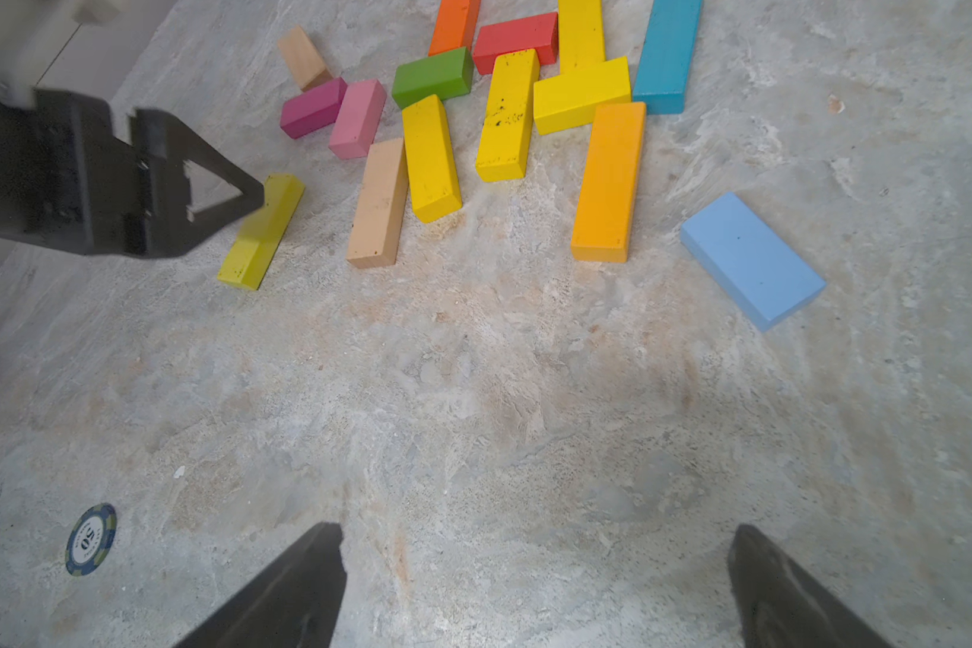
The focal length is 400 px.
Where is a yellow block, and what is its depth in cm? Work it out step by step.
Location: (261, 231)
Edge pixels: (235, 286), (290, 175)
Apparent size = √((290 - 235)² + (286 - 175)²) = 124 px
Physical size ≈ 9.1 cm
Distance = focal length × physical size / apparent size = 400 × 9.1 / 124 = 29.4 cm
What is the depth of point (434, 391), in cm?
22.9
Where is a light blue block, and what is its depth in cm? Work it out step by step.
Location: (752, 263)
Edge pixels: (705, 208), (796, 310)
Apparent size = √((796 - 705)² + (310 - 208)²) = 137 px
Physical size ≈ 6.1 cm
Distance = focal length × physical size / apparent size = 400 × 6.1 / 137 = 17.8 cm
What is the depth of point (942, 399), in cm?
15.8
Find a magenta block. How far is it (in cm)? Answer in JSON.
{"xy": [313, 110], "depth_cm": 34.2}
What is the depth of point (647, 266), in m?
0.215
